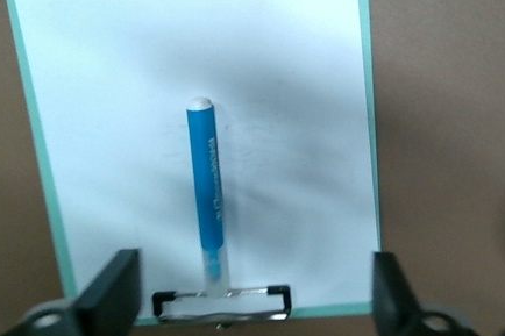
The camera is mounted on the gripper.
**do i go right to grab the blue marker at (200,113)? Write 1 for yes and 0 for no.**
0

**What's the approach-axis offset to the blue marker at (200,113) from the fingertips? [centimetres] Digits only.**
11.6

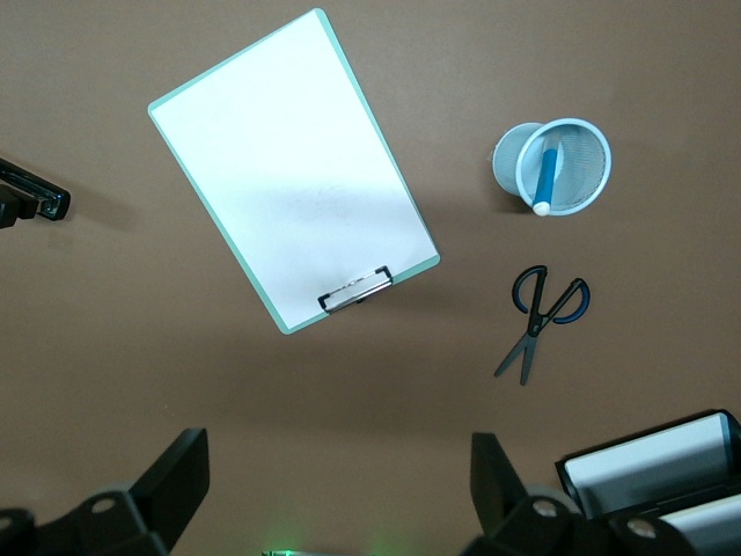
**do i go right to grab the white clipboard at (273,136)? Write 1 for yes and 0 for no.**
0

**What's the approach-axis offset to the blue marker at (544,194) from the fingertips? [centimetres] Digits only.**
27.1

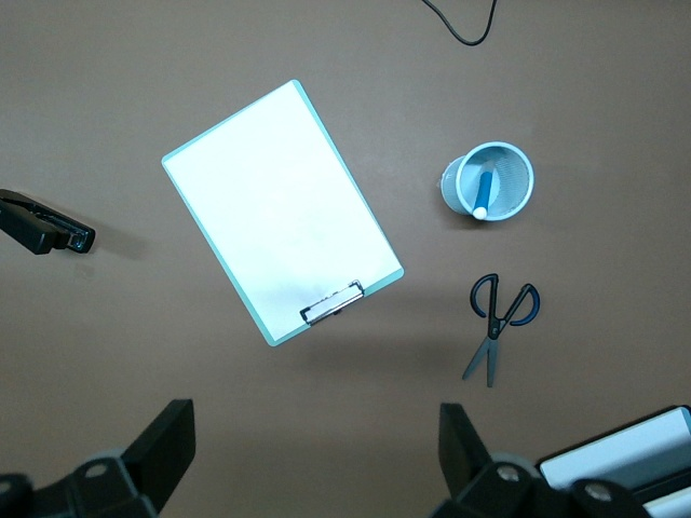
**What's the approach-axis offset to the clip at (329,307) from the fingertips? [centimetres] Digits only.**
42.2

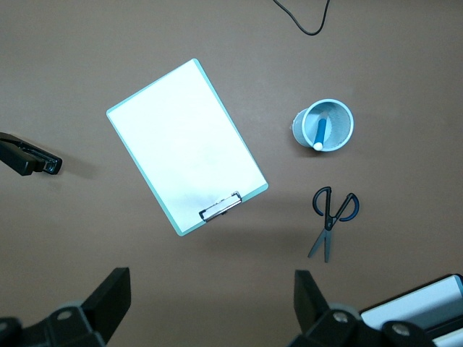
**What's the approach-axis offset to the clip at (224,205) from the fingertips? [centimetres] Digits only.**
42.3

